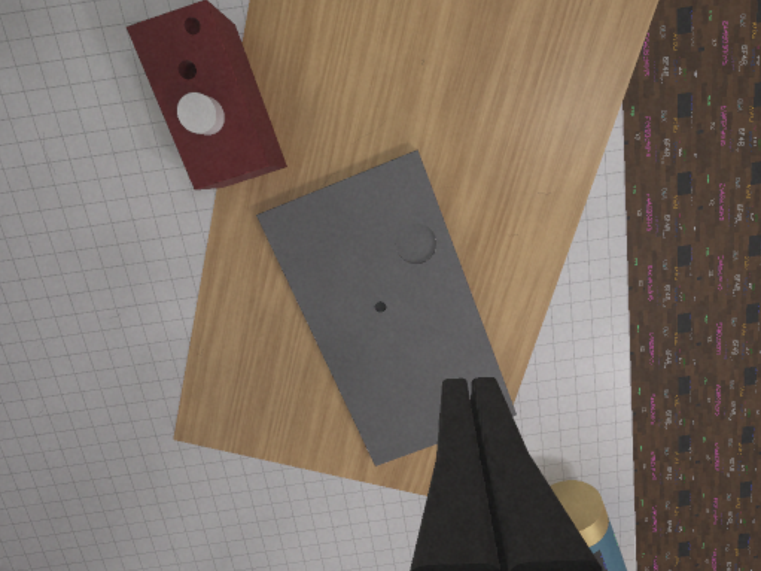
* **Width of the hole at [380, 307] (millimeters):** 8 millimetres
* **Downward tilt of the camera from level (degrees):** 76 deg
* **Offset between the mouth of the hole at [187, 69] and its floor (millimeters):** 13 millimetres
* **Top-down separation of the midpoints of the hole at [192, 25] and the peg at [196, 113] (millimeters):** 43 millimetres
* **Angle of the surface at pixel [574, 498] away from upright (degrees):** 0 deg
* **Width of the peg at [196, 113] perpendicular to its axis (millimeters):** 20 millimetres
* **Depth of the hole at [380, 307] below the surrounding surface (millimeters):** 6 millimetres
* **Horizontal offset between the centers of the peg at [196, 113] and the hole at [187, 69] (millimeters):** 24 millimetres
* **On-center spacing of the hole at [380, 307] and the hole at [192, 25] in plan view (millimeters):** 184 millimetres
